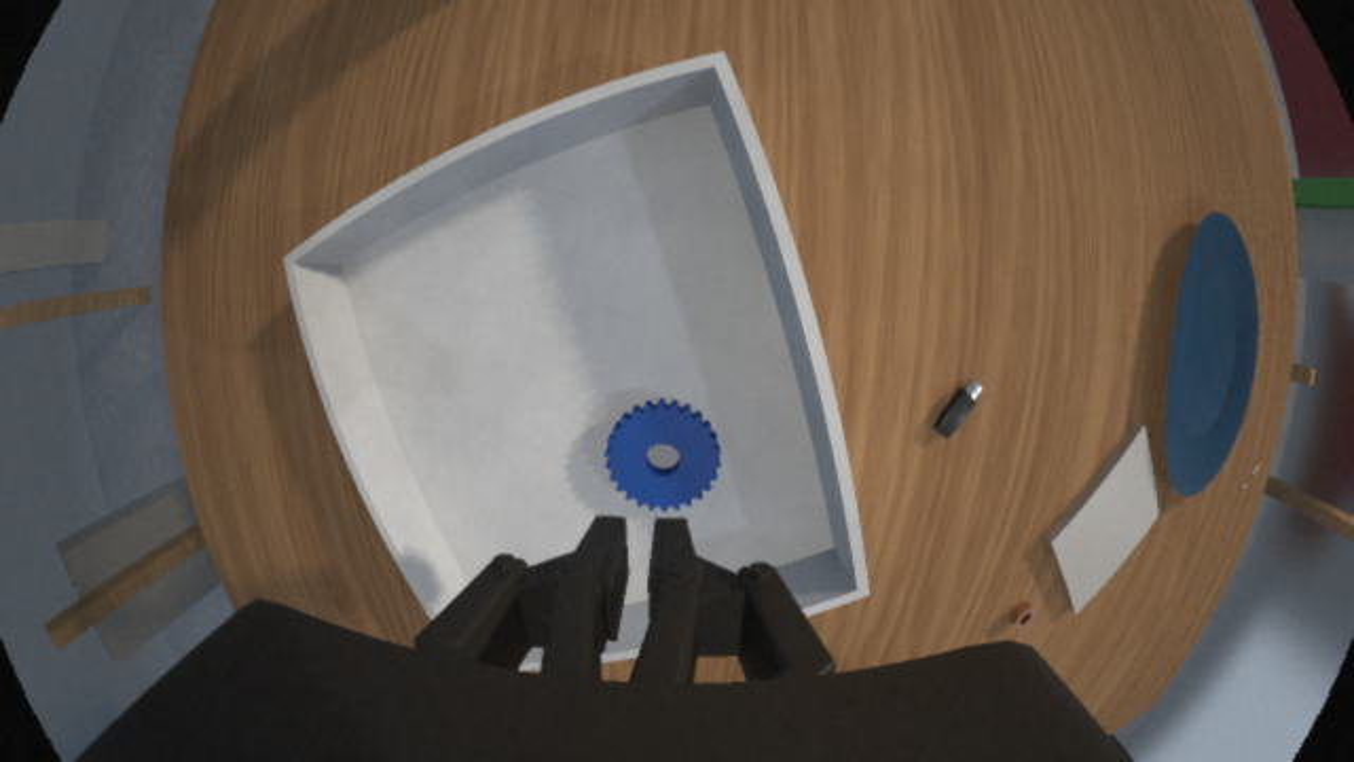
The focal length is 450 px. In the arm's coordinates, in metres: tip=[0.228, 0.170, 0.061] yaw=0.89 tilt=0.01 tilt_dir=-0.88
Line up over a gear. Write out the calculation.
Gear: at (654, 477)
Where the gripper would land: (656, 454)
Gap right in the image: about 0.000 m
Gap up in the image: about -0.006 m
Image right, in the arm's axes = (cos(yaw), sin(yaw)) = (cos(0.89), sin(0.89)) = (0.629, 0.777)
Image up, in the arm's axes = (-sin(yaw), cos(yaw)) = (-0.777, 0.629)
Move = gap right * image right + gap up * image up = 0.000 * (0.629, 0.777) + (-0.006) * (-0.777, 0.629) = (0.005, -0.004) m
New position = tip + move = (0.228, 0.170) + (0.005, -0.004) = (0.233, 0.166) m
Length of the move = sqrt(0.005^2 + (-0.004)^2) = 0.006 m
Lined up to begin with (within 0.02 m)? 0.006 < 0.02, so yes
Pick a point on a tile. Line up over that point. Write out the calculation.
Tile: at (1105, 521)
Where the gripper would land: (656, 454)
Gap right in the image: about 0.278 m
Gap up in the image: about -0.059 m
Image right, in the arm's axes = (cos(yaw), sin(yaw)) = (cos(0.89), sin(0.89)) = (0.629, 0.777)
Image up, in the arm's axes = (-sin(yaw), cos(yaw)) = (-0.777, 0.629)
Move = gap right * image right + gap up * image up = 0.278 * (0.629, 0.777) + (-0.059) * (-0.777, 0.629) = (0.221, 0.179) m
New position = tip + move = (0.228, 0.170) + (0.221, 0.179) = (0.449, 0.349) m
Length of the move = sqrt(0.221^2 + 0.179^2) = 0.284 m
Lined up to begin with (within 0.02 m)? 0.284 >= 0.02, so no
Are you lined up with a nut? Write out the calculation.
Nut: at (1022, 614)
Where the gripper would land: (656, 454)
Gap right in the image: about 0.222 m
Gap up in the image: about -0.115 m
Image right, in the arm's axes = (cos(yaw), sin(yaw)) = (cos(0.89), sin(0.89)) = (0.629, 0.777)
Image up, in the arm's axes = (-sin(yaw), cos(yaw)) = (-0.777, 0.629)
Move = gap right * image right + gap up * image up = 0.222 * (0.629, 0.777) + (-0.115) * (-0.777, 0.629) = (0.229, 0.100) m
New position = tip + move = (0.228, 0.170) + (0.229, 0.100) = (0.457, 0.270) m
Length of the move = sqrt(0.229^2 + 0.100^2) = 0.250 m
Lined up (within 0.02 m)? 0.250 >= 0.02, so no
